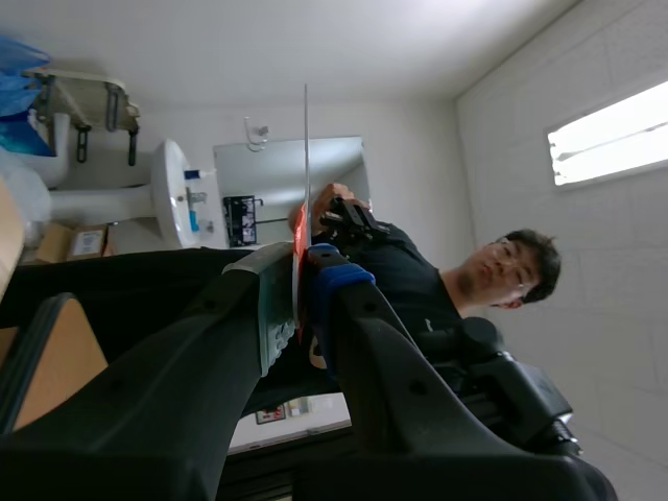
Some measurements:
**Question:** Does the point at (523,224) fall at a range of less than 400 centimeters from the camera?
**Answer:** Yes.

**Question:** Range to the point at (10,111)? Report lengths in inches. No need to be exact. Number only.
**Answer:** 56

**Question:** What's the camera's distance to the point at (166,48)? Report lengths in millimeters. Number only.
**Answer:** 1627

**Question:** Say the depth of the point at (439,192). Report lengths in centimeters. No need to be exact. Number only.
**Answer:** 251

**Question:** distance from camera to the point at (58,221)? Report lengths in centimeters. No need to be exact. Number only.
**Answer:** 186

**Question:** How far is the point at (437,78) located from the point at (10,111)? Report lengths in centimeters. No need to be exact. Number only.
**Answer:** 189

